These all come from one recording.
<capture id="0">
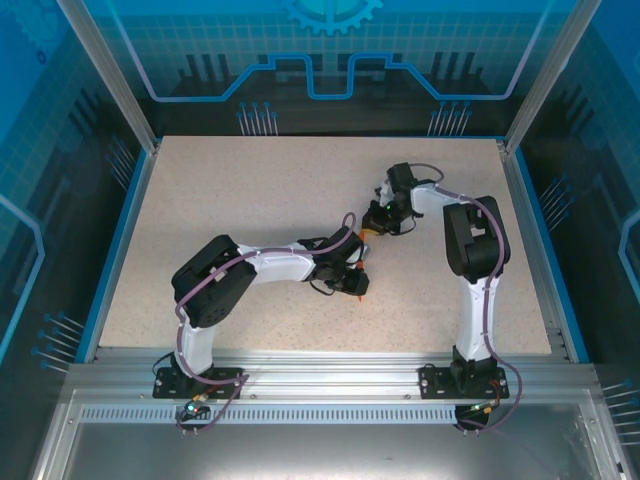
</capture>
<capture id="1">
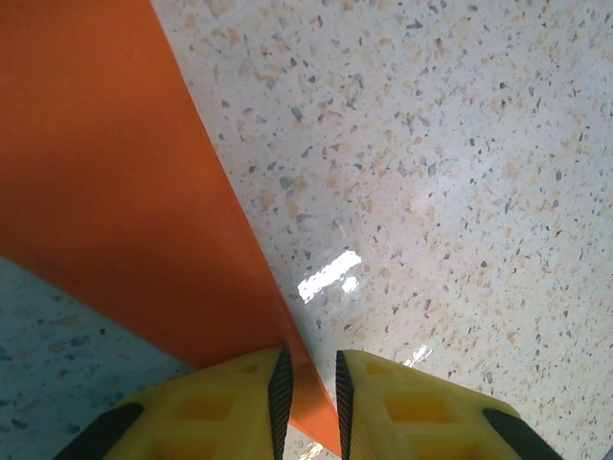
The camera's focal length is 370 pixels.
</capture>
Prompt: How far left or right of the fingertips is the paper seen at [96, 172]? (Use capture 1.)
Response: Left by 40 mm

